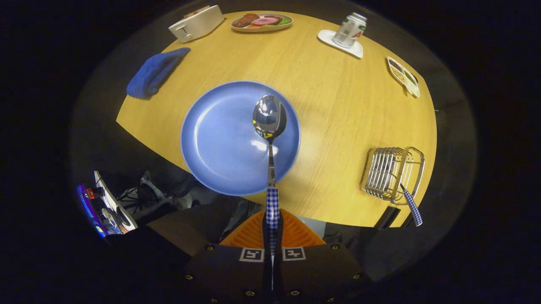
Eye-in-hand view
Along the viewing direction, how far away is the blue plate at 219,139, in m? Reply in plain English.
From the lens, the blue plate at 219,139 is about 0.228m away.
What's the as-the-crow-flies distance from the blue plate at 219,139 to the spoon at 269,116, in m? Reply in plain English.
The actual distance between the blue plate at 219,139 and the spoon at 269,116 is close to 0.112m.
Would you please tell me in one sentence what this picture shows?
A gripper holds a metal spoon with a checkered handle over an empty blue plate on a wooden table.
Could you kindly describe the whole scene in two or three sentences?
A wide-angle camera looks down at a light wooden table with a blue plate in front and a spoon held above it. Around the table are a dark blue cloth, a pale box, an oval plate with colourful items, a can on a white base, a small light dish and a metal wire rack. The area around the table is dark.
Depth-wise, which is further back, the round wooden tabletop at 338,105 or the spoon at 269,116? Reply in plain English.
Of the pair the round wooden tabletop at 338,105 and the spoon at 269,116, the one farther out is the round wooden tabletop.
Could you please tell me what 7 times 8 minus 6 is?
It is 50.
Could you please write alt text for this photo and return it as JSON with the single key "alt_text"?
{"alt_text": "Fisheye view of a gripper holding a spoon over a blue plate on a wooden table, with a can and a wire rack nearby."}
